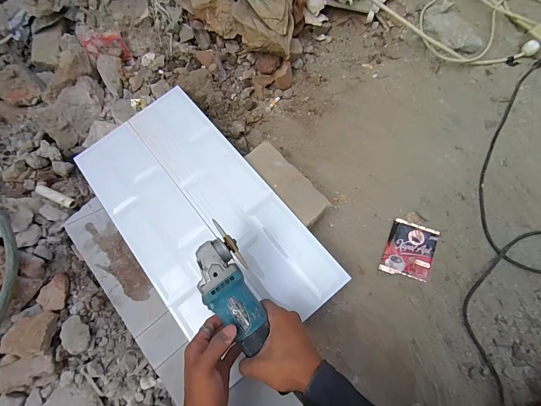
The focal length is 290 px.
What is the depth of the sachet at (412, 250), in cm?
59.0
